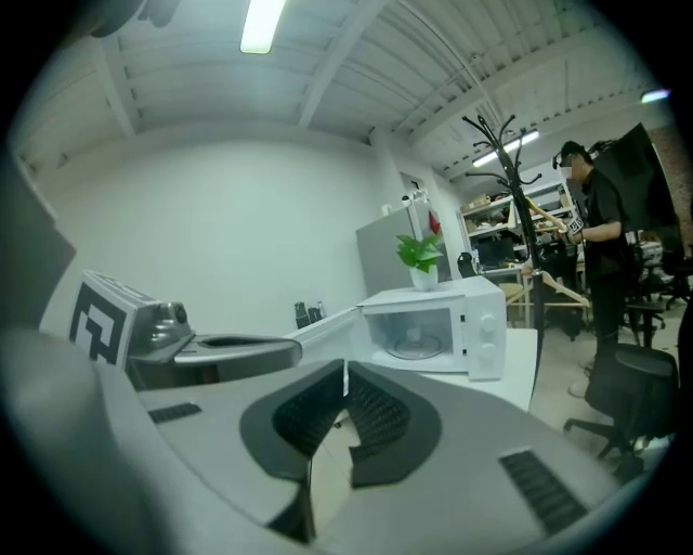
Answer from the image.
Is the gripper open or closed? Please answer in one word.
Open
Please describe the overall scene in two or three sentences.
The photo shows an indoor workspace through a wide-angle lens, with grey gripper parts in the foreground and a white microwave bearing a potted plant beyond them. To the right stand a dark coat rack and a person in dark clothing, with office chairs and shelving nearby. The walls and ceiling are pale, and bright lights are fixed overhead.
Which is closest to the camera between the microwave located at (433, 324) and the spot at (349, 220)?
the microwave located at (433, 324)
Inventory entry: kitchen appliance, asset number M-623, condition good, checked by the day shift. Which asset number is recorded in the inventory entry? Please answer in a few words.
Asset number M-623
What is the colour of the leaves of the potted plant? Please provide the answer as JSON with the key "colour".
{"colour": "green"}
